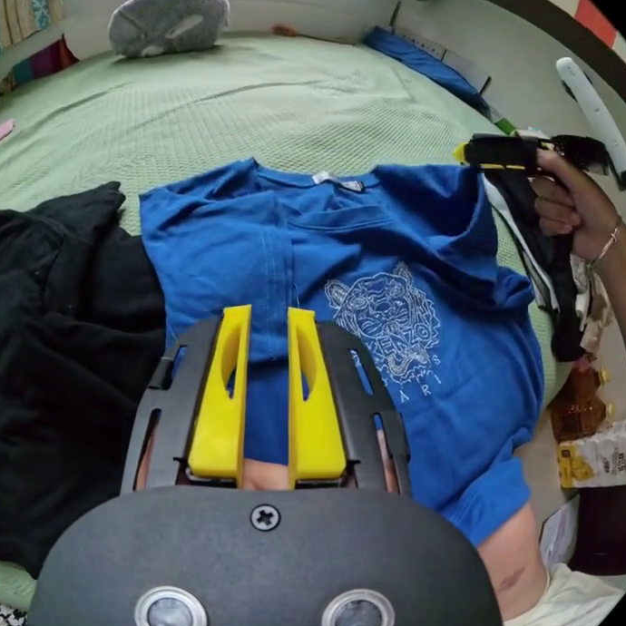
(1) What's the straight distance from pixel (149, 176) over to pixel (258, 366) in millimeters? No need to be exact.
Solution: 288 mm
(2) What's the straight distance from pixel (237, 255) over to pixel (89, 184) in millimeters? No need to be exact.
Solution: 264 mm
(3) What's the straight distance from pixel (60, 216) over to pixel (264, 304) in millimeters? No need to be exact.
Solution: 262 mm
